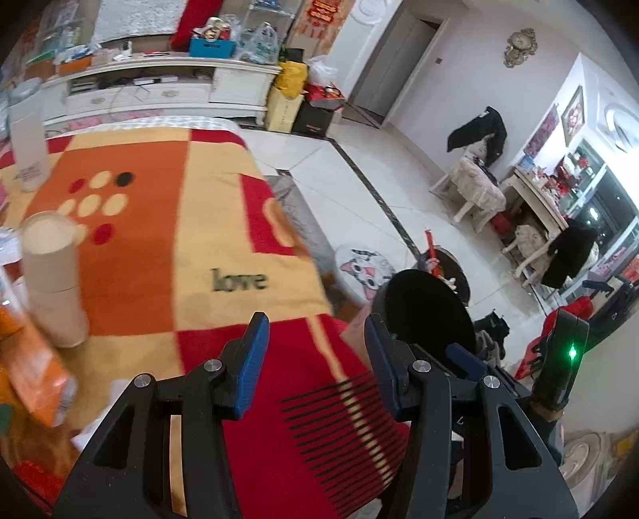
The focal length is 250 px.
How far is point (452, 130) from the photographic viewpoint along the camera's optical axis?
217.5 centimetres

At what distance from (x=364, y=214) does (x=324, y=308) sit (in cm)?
115.9

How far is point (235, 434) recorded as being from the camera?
148 mm

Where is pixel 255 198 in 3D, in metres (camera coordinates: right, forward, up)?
(-0.083, 0.322, 0.085)

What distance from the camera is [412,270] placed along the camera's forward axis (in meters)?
0.382

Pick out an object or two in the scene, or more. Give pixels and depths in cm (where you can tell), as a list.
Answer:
- cat cushion [360,268]: 80.3 cm
- white bottle [26,140]
- orange packet [30,367]

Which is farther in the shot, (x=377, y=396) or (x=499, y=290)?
(x=499, y=290)

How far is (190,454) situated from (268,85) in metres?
1.850

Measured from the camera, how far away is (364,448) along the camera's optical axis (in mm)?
174

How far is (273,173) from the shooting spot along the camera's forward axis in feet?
4.132

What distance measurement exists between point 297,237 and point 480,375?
27.9cm

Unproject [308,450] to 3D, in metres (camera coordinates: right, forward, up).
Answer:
(-0.007, 0.158, -0.155)

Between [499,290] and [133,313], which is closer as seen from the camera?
[133,313]

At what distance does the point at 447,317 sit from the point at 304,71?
5.589ft

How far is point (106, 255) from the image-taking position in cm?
18.4

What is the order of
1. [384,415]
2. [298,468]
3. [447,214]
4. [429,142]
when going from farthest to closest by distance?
[429,142] → [447,214] → [384,415] → [298,468]

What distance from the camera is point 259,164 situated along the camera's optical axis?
127.5 cm

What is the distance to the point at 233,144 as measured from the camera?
38.6 centimetres
